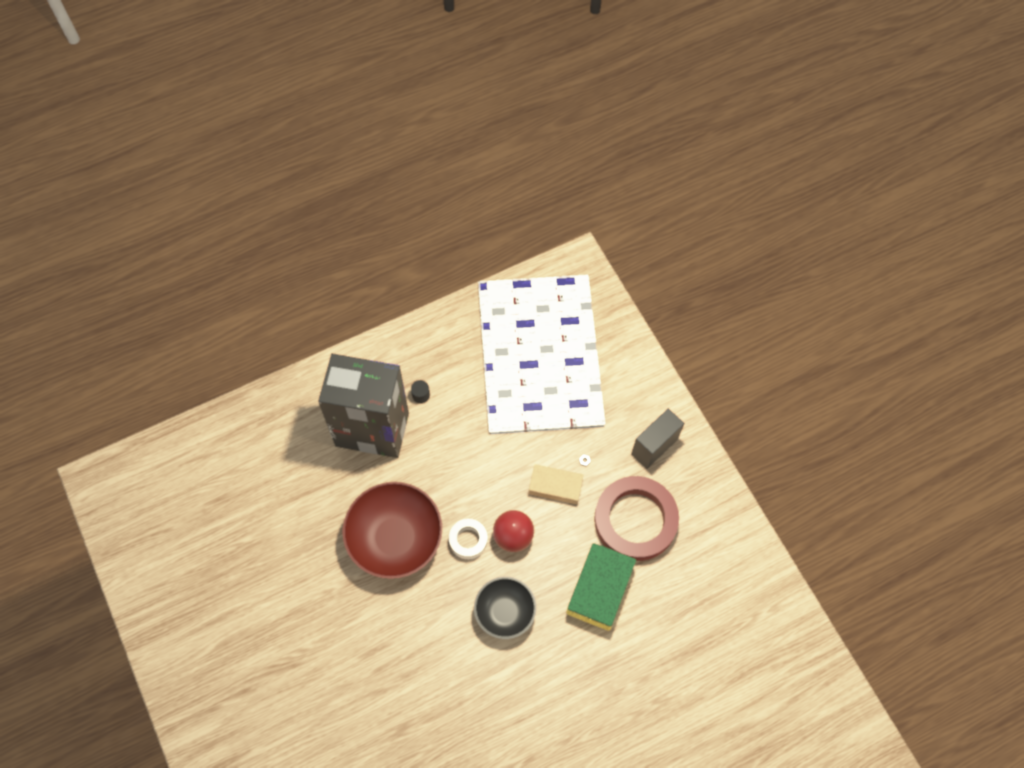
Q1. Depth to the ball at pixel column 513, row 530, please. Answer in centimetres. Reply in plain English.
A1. Seen from the camera, the ball at pixel column 513, row 530 lies at a depth of 152 cm.

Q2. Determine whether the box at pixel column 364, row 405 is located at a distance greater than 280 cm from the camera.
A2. no

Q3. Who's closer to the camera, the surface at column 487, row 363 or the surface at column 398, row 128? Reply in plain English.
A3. Of the surface at column 487, row 363 and the surface at column 398, row 128, the shallower in depth is the surface at column 487, row 363.

